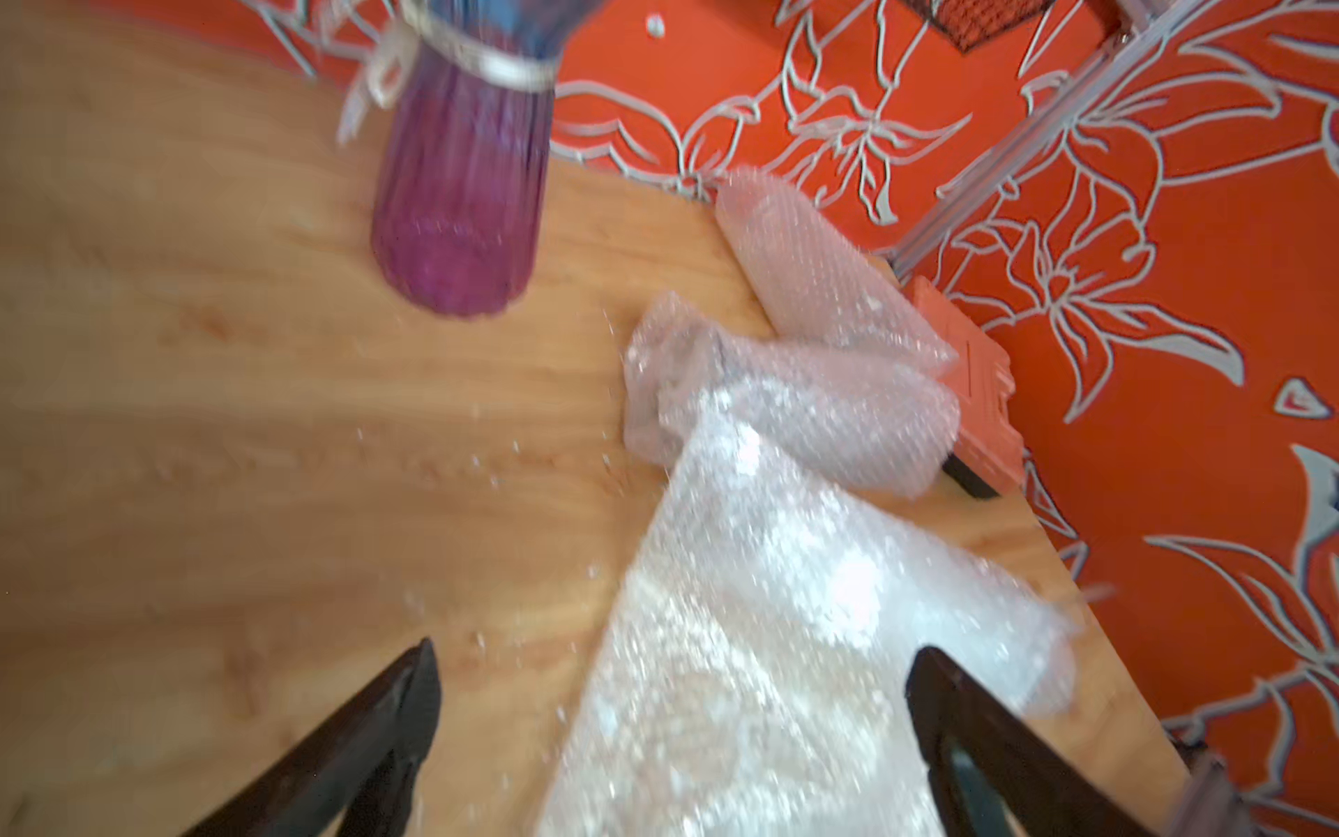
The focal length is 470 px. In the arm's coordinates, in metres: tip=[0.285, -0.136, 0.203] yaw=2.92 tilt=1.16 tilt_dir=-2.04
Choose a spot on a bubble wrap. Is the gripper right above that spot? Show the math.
Bubble wrap: at (825, 294)
Going straight down, the gripper lands at: (486, 727)
Gap right in the image ≈ 0.232 m
Gap up in the image ≈ 0.341 m
Image right, in the arm's axes = (cos(yaw), sin(yaw)) = (cos(2.92), sin(2.92)) = (-0.976, 0.220)
Image up, in the arm's axes = (-sin(yaw), cos(yaw)) = (-0.220, -0.976)
Move = gap right × image right + gap up × image up = 0.232 × (-0.976, 0.220) + 0.341 × (-0.220, -0.976) = (-0.301, -0.282) m
Goal = tip + move = (0.285, -0.136) + (-0.301, -0.282) = (-0.016, -0.418) m
Length of the move = √((-0.301)² + (-0.282)²) = 0.412 m
Lined up (within 0.02 m)? 0.412 ≥ 0.02, so no
